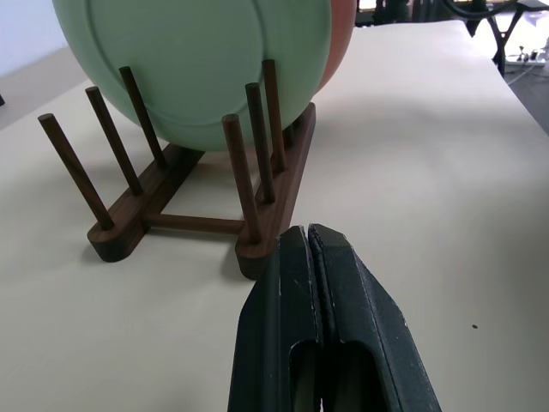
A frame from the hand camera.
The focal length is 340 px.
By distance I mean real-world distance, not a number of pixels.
Q1. how far between the spot at column 191, row 44 and the spot at column 144, row 172
A1. About 11.1 centimeters.

Q2. How much farther than the spot at column 231, row 237 is the spot at column 144, row 172 from the camera?
A2. About 4.5 centimeters.

Q3. Say which is nearer to the lens: the spot at column 359, row 160 or the spot at column 191, row 44.
A3. The spot at column 191, row 44.

